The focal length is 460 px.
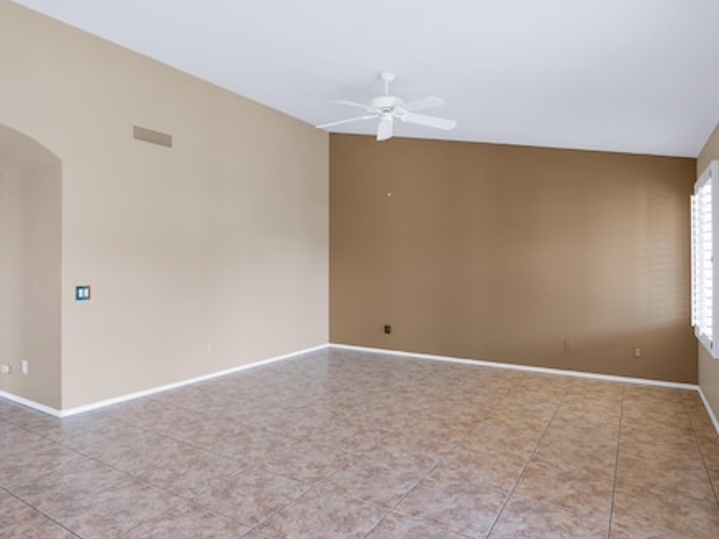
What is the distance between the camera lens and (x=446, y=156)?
22.0 feet

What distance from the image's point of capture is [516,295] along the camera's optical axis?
6280mm

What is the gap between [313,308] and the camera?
7390 millimetres

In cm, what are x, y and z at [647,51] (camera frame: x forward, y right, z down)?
(296, 185, -140)

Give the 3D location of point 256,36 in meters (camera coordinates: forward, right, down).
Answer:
(3.92, -0.89, -1.99)

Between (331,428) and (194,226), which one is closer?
(331,428)

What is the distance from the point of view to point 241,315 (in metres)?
6.07

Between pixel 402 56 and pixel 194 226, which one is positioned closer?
pixel 402 56

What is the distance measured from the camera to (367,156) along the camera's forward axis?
7369mm

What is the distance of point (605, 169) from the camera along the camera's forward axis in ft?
18.8

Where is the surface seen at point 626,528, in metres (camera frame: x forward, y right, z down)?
(2.56, 1.47, 1.43)

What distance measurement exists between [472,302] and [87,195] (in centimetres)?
489

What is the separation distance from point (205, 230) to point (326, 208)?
255cm

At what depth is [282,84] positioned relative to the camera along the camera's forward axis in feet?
17.0

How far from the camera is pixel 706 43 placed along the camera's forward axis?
2745 millimetres

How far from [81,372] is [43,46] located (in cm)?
291

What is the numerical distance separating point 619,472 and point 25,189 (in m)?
5.64

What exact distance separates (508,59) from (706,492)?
3.25m

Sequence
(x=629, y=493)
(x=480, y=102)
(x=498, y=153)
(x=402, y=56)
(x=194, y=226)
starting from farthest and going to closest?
(x=498, y=153)
(x=194, y=226)
(x=480, y=102)
(x=402, y=56)
(x=629, y=493)

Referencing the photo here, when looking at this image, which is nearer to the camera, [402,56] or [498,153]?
[402,56]

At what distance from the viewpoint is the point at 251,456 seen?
3.43 m

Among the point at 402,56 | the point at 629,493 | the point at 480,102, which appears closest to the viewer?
the point at 629,493

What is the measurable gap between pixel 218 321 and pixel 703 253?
17.3 ft
